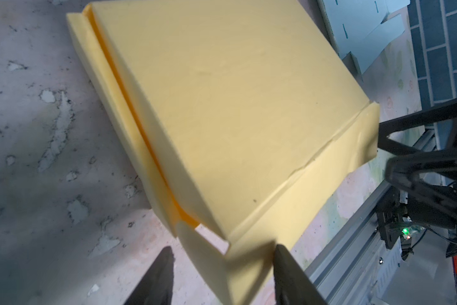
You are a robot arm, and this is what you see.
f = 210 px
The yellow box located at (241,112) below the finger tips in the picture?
no

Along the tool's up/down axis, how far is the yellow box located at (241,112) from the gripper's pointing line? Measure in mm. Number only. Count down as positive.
-50

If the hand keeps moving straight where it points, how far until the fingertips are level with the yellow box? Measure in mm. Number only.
32

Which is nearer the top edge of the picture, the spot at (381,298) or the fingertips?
the fingertips

